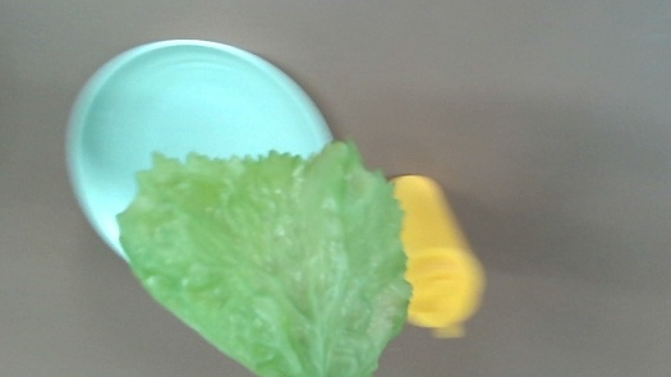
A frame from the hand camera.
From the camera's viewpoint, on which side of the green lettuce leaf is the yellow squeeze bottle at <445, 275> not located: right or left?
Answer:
Left
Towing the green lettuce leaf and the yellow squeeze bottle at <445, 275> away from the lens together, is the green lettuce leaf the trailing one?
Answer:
Yes
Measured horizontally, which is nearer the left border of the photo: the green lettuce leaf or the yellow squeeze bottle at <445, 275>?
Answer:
The green lettuce leaf
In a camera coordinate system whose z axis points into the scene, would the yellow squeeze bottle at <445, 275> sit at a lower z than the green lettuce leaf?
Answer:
No
